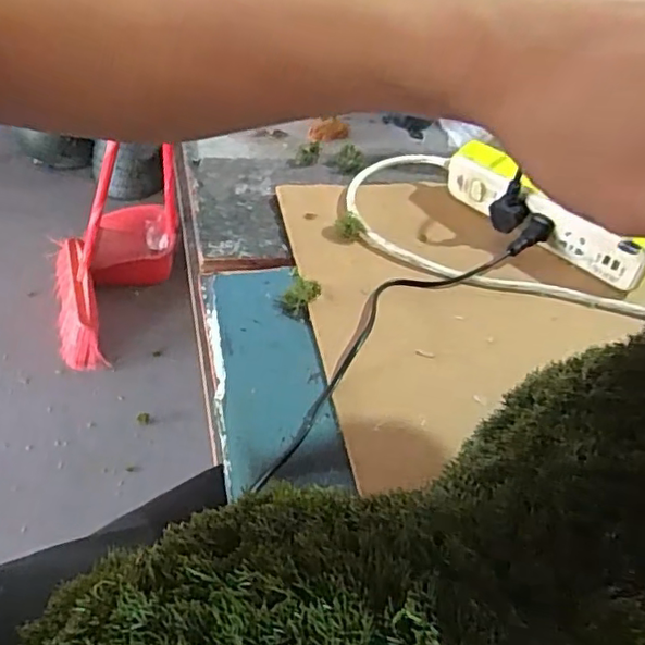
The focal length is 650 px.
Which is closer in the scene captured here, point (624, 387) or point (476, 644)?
point (476, 644)

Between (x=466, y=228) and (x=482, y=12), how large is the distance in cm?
45.1

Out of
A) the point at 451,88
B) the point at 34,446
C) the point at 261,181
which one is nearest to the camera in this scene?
the point at 451,88

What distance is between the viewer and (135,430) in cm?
132.5

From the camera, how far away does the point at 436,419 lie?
1.601 ft

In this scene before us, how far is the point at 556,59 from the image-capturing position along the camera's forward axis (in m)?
0.211

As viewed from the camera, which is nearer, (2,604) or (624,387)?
(624,387)

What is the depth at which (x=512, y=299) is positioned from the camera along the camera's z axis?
0.599 metres

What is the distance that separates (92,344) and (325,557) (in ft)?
4.194

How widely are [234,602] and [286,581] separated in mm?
20

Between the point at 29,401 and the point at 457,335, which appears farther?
the point at 29,401

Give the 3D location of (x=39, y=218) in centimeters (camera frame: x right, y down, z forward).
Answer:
(-78.2, -28.8, 174.7)

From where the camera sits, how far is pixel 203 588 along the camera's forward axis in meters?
0.224

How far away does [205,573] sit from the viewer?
0.229 meters

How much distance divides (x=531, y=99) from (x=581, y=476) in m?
0.142

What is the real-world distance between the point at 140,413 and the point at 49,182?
908mm

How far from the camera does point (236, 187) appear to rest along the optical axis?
0.680m

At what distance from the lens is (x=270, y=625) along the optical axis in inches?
8.14

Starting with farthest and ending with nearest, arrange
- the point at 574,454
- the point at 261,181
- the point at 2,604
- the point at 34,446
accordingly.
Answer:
the point at 34,446 > the point at 261,181 > the point at 2,604 > the point at 574,454

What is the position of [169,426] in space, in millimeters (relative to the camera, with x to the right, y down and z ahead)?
(-329, 224, 1350)

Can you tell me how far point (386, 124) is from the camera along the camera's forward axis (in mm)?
810

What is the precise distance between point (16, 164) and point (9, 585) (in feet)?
5.764

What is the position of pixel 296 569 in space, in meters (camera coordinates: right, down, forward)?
(-0.009, 0.088, 0.224)
